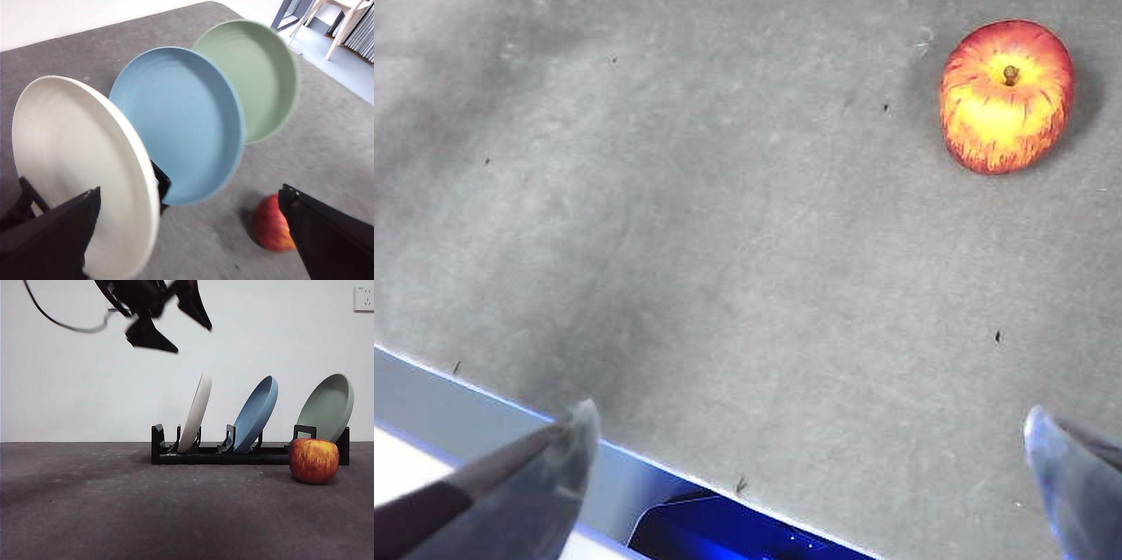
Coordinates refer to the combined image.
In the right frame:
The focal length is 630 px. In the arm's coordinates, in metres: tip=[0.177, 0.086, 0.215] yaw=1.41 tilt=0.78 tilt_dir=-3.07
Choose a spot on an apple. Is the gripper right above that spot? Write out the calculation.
Apple: pixel (1007, 93)
Spot straight below the gripper: (904, 502)
Gap right in the image ≈ 0.065 m
Gap up in the image ≈ 0.186 m
Image right, in the arm's axes = (cos(yaw), sin(yaw)) = (cos(1.41), sin(1.41)) = (0.160, 0.987)
Image up, in the arm's axes = (-sin(yaw), cos(yaw)) = (-0.987, 0.160)
Move = gap right × image right + gap up × image up = 0.065 × (0.160, 0.987) + 0.186 × (-0.987, 0.160) = (-0.173, 0.094) m
New position = tip + move = (0.177, 0.086) + (-0.173, 0.094) = (0.004, 0.180) m
Length of the move = √((-0.173)² + 0.094²) = 0.197 m
Lined up (within 0.02 m)? 0.197 ≥ 0.02, so no
